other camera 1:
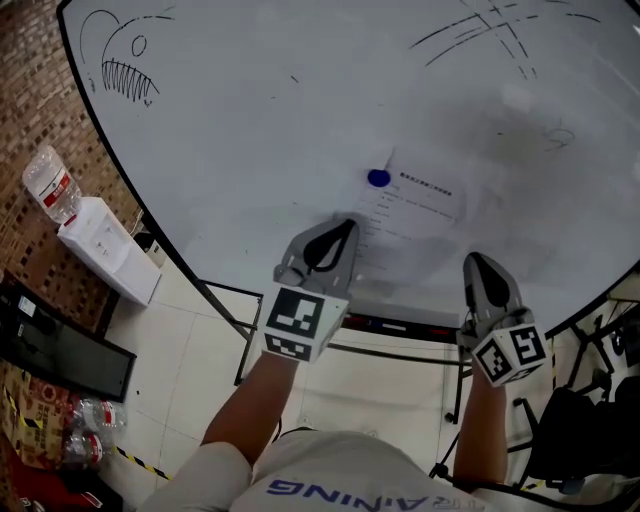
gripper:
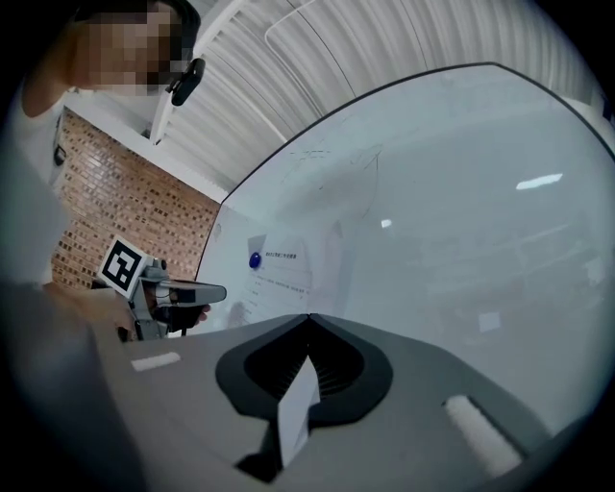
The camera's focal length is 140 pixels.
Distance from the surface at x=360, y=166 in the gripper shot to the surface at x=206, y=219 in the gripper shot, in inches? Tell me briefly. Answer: Roughly 87.7 inches.
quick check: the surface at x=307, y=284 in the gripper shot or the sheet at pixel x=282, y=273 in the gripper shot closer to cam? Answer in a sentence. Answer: The surface at x=307, y=284 in the gripper shot sits closer.
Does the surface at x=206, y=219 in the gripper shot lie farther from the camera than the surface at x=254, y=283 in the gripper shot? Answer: Yes.
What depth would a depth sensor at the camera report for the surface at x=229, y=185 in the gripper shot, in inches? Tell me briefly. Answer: 82.0 inches from the camera.
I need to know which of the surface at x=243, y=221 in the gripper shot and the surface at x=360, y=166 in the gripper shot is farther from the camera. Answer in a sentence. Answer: That's the surface at x=243, y=221 in the gripper shot.
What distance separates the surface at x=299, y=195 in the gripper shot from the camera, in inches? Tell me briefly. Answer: Estimated at 9.2 inches.
